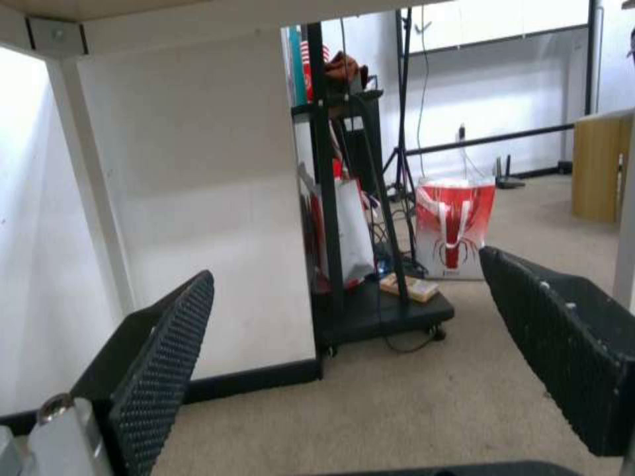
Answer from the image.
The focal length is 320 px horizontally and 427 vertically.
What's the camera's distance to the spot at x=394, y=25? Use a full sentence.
The estimated depth of the spot at x=394, y=25 from the camera is 267 cm.
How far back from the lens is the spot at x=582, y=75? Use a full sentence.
The depth of the spot at x=582, y=75 is 280 cm.
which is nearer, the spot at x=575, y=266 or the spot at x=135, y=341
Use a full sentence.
Of the spot at x=575, y=266 and the spot at x=135, y=341, the shallower in depth is the spot at x=135, y=341.
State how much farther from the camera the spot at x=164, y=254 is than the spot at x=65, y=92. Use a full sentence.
From the viewpoint, the spot at x=164, y=254 is farther than the spot at x=65, y=92 by approximately 21 cm.
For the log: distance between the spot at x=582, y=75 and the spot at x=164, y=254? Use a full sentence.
The estimated distance from the spot at x=164, y=254 to the spot at x=582, y=75 is 353 cm.
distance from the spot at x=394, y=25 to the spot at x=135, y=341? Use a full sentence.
The actual distance between the spot at x=394, y=25 and the spot at x=135, y=341 is close to 302 cm.
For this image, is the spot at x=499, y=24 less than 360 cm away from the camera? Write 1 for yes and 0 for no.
1
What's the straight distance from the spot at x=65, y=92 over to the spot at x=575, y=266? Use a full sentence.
Measured in 3D, the distance from the spot at x=65, y=92 to the spot at x=575, y=266 is 173 cm.
